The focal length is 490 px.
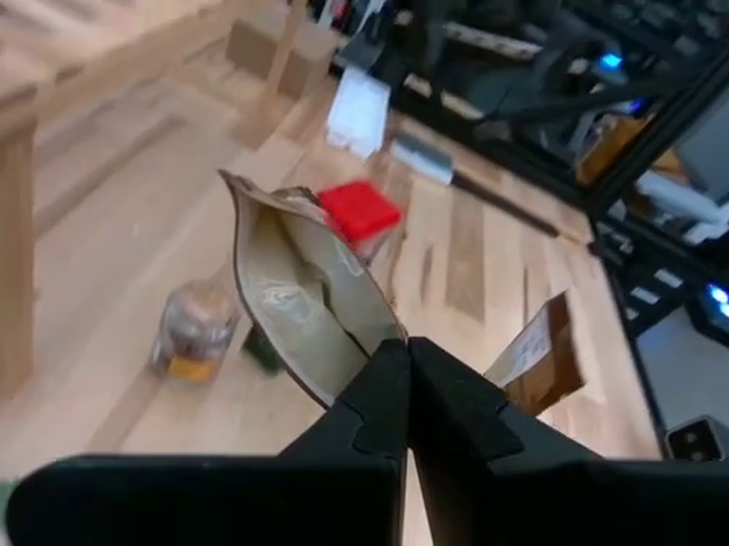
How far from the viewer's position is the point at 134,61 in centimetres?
20.2

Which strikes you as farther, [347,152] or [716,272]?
[716,272]

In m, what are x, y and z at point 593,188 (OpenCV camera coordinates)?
(0.348, -0.128, 0.758)

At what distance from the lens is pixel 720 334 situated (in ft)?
8.498

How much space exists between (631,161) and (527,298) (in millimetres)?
340

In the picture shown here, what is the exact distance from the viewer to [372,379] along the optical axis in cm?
8.2

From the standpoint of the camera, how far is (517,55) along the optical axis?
43.2 centimetres

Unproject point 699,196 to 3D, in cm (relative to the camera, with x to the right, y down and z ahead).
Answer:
(82.5, -18.9, 122.7)

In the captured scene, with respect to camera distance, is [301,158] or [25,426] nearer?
[25,426]

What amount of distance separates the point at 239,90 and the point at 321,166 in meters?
0.139

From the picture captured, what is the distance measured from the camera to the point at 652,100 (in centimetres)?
68.6

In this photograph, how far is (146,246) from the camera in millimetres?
344

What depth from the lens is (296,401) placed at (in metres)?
0.314

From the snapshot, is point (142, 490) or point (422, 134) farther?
point (422, 134)

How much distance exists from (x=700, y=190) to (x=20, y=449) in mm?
1608

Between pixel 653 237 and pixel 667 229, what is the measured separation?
69 millimetres

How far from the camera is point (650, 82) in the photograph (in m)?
0.648

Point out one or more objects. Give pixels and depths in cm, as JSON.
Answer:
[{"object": "shelf leg", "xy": [2, 266], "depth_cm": 18.0}]
